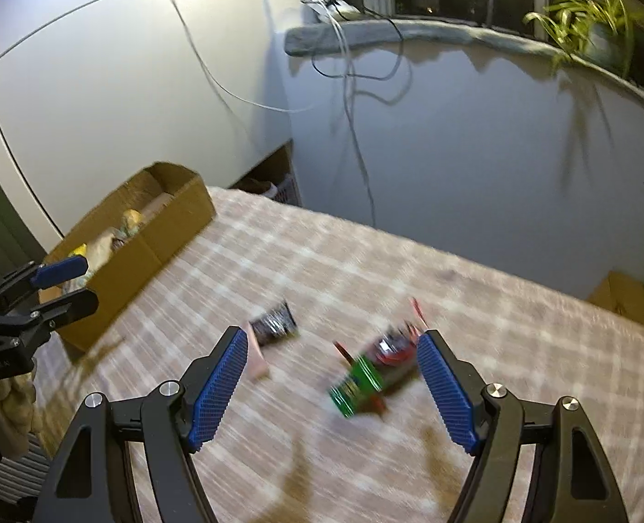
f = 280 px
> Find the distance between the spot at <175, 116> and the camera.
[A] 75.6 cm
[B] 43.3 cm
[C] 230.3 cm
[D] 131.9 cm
[B]
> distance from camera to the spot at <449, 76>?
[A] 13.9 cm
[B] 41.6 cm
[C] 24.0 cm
[B]
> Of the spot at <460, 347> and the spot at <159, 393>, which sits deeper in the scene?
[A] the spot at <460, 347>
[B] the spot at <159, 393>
[A]
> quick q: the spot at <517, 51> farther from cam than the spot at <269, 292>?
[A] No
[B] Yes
[B]
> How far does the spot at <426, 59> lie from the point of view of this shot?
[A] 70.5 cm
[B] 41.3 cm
[B]
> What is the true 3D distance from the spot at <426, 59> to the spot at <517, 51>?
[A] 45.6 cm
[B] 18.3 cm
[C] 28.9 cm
[B]
